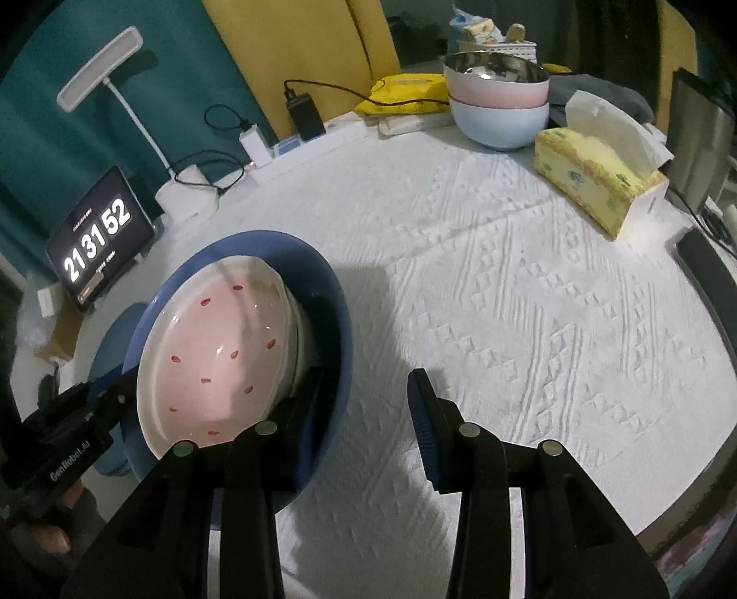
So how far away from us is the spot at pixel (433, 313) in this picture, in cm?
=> 19.2 cm
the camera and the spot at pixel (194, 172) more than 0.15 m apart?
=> yes
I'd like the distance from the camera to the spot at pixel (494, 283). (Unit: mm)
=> 189 mm
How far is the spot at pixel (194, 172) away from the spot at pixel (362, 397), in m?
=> 0.423 m
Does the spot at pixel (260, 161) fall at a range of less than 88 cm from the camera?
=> yes
